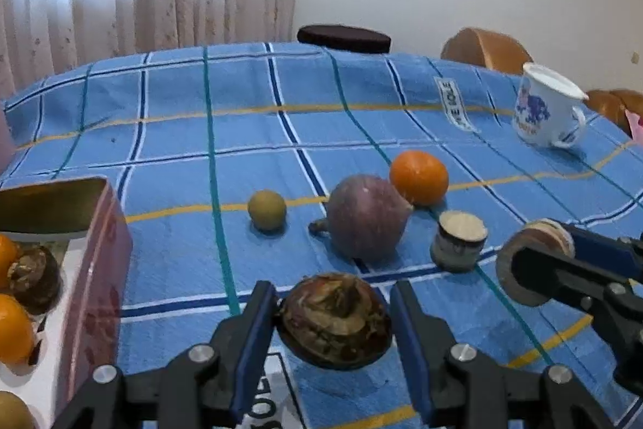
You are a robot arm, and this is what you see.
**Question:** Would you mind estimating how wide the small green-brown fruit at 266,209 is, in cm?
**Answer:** 2.6

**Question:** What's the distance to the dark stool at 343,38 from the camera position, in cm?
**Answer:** 183.8

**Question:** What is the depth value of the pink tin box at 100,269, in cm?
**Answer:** 13.3

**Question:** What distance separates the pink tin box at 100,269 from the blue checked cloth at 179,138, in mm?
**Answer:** 191

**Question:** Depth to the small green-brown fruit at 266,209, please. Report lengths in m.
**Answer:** 0.207

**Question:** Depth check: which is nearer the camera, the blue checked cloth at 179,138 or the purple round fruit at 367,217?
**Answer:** purple round fruit

